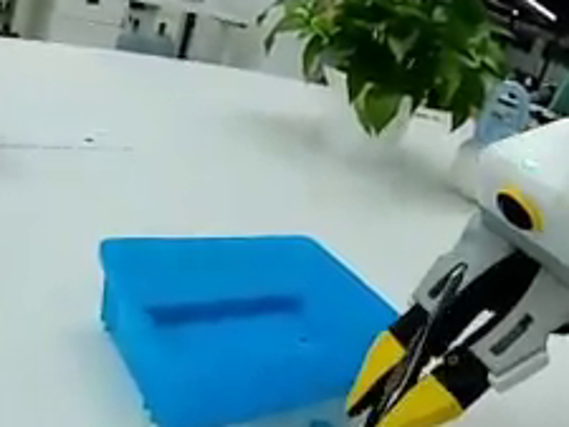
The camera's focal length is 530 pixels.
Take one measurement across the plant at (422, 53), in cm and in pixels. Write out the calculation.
Real size ≈ 32.0 cm
Edge pixels: (303, 58), (500, 51)
Size in pixels = √((500 - 303)² + (58 - 51)²) = 197 px
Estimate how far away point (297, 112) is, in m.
1.04
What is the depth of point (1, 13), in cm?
355.7
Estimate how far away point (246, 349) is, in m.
0.33
